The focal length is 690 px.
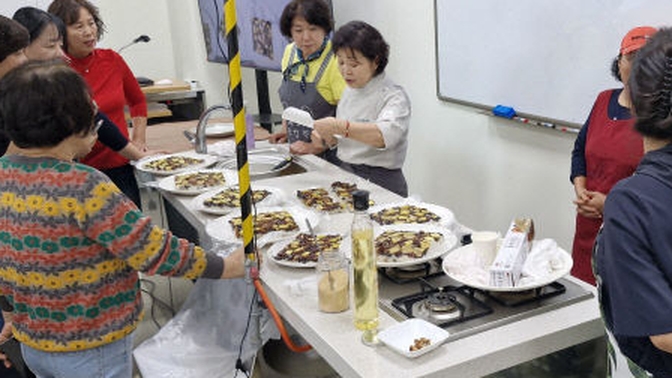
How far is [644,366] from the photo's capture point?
1186 millimetres

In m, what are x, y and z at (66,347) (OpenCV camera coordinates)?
(-0.60, 0.36, 1.67)

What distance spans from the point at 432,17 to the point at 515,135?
32.4 inches

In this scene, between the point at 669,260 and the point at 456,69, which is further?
the point at 456,69

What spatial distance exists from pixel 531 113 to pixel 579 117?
0.94 feet

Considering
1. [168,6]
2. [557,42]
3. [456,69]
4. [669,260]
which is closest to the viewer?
[669,260]

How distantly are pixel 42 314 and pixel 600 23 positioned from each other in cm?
210

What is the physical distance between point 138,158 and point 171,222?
0.38 meters

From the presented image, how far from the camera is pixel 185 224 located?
2.94 metres

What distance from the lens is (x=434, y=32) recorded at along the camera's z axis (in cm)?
351

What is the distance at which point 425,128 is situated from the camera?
3785 millimetres

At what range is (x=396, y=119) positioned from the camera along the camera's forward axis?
8.31 feet

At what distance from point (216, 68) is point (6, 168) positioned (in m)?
4.43

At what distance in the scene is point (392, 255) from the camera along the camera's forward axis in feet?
5.46

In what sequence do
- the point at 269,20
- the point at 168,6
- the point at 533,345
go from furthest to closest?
the point at 168,6 > the point at 269,20 > the point at 533,345

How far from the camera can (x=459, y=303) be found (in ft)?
4.91

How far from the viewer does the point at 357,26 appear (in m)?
2.49

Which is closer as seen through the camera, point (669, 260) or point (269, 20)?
point (669, 260)

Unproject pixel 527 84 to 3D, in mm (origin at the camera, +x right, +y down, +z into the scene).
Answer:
(843, -460, 2950)

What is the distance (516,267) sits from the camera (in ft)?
4.78

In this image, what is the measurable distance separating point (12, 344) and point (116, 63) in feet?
5.37

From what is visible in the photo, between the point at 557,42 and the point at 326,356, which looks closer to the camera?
the point at 326,356

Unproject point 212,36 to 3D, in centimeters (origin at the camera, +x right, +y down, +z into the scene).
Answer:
(-94, -117, 541)
